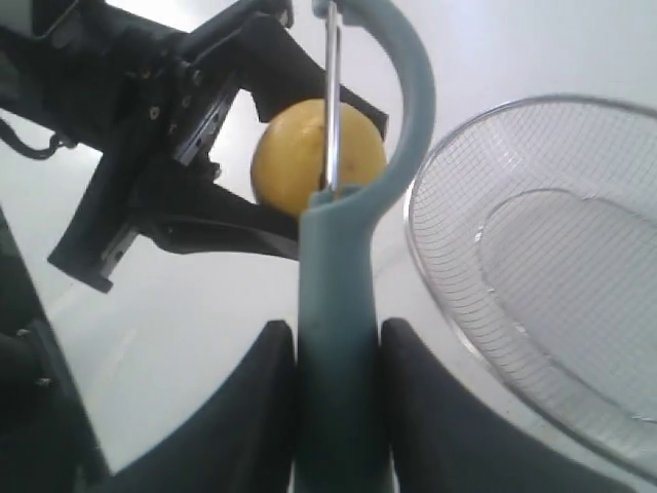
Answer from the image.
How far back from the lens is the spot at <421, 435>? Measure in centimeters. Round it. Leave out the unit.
7
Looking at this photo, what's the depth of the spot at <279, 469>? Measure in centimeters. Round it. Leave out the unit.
9
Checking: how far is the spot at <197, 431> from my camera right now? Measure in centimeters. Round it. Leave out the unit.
8
